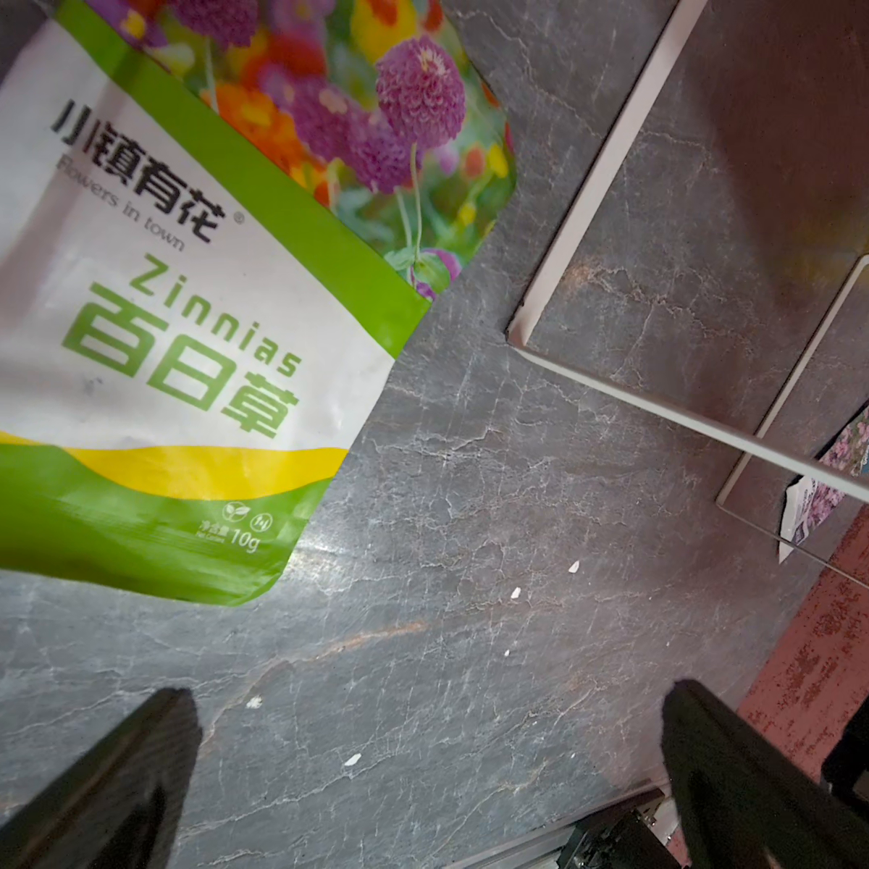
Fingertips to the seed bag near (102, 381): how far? The fingertips are 106 mm from the seed bag.
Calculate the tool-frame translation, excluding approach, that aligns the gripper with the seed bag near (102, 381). It's 81 mm to the left and 43 mm up.
